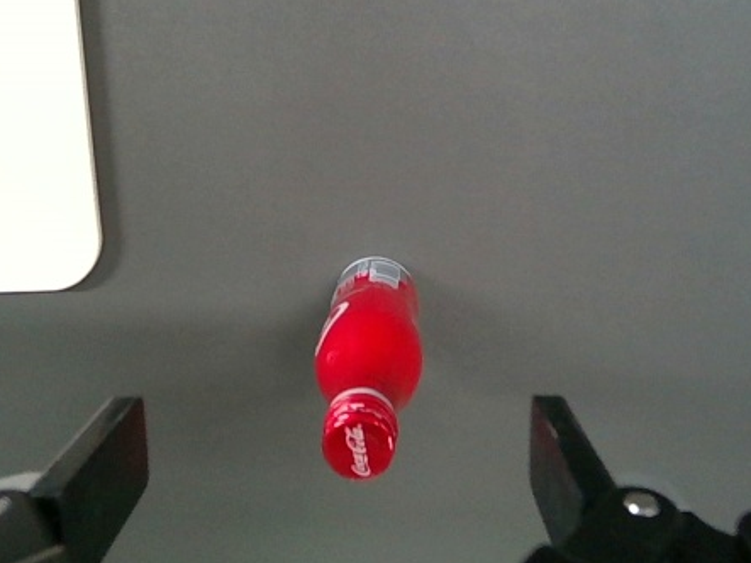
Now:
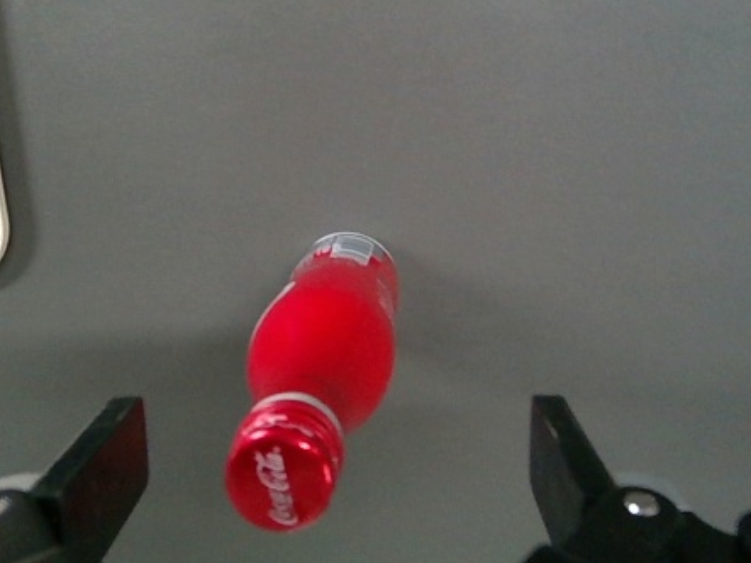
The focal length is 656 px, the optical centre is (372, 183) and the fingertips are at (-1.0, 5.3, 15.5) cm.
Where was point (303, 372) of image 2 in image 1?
[368, 374]
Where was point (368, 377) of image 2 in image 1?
[407, 378]
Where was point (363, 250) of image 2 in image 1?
[392, 274]
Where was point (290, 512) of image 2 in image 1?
[365, 467]
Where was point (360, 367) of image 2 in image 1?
[402, 370]
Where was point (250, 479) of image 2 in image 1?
[340, 444]
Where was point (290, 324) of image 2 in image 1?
[353, 337]
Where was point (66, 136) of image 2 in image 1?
[153, 171]
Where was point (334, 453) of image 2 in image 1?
[394, 430]
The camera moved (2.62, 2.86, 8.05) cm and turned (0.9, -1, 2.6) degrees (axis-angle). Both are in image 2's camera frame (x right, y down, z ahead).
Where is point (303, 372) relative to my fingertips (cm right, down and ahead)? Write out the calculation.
Match in image 1: (368, 374)
Lens distortion: small
Without the rotation = (368, 374) rotated by (-0.9, 1, -2.6) degrees = (388, 385)
Parallax in x = 388 - 303 = 85 px
Pixels from centre = 388 - 372 = 16 px
Depth = (focal length * move right - pixels from centre * move ahead) / parallax = (656 * 2.62 - 16 * 8.05) / 85 = (1718.72 - 128.8) / 85 = 1589.92 / 85 = 18.7 cm
Right of the camera = (x - centre x) * depth / focal length = (303 - 372) * 18.7 / 656 = -2.0 cm
Down from the camera = (y - centre y) * depth / focal length = (372 - 183) * 18.7 / 656 = 5.4 cm
Offset = (right, down, depth) - fingertips = (-2.0, 5.4, 18.7) - (-1.0, 5.3, 15.5) = (-1.0, 0.1, 3.2) cm
Is that point where the fingertips would close? no
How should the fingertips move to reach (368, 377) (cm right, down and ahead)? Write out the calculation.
Match in image 1: (407, 378)
Lens distortion: small
Without the rotation = (407, 378) rotated by (-0.9, 1, -2.6) degrees = (428, 387)
Parallax in x = 428 - 368 = 60 px
Pixels from centre = 428 - 372 = 56 px
Depth = (focal length * move right - pixels from centre * move ahead) / parallax = (656 * 2.62 - 56 * 8.05) / 60 = (1718.72 - 450.8) / 60 = 1267.92 / 60 = 21.1 cm
Right of the camera = (x - centre x) * depth / focal length = (368 - 372) * 21.1 / 656 = -0.1 cm
Down from the camera = (y - centre y) * depth / focal length = (377 - 183) * 21.1 / 656 = 6.2 cm
Offset = (right, down, depth) - fingertips = (-0.1, 6.2, 21.1) - (-1.0, 5.3, 15.5) = (0.9, 0.9, 5.6) cm
Is that point where the fingertips would close? no
